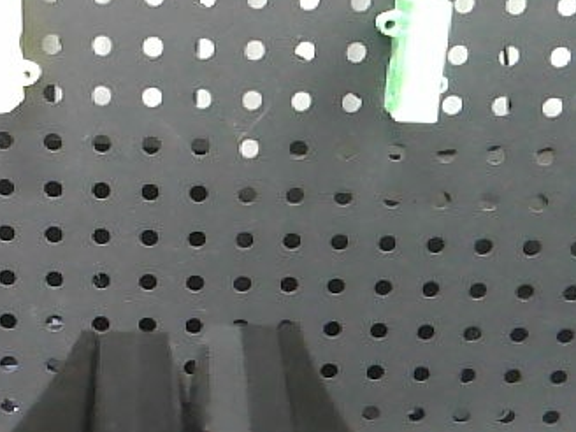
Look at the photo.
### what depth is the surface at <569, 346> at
The surface at <569, 346> sits about 313 mm away.

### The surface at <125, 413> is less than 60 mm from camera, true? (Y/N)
N

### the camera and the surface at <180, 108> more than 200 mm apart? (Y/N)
Y

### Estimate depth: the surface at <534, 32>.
Looks like 278 mm.

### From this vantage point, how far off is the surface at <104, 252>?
Roughly 283 mm from the viewpoint.

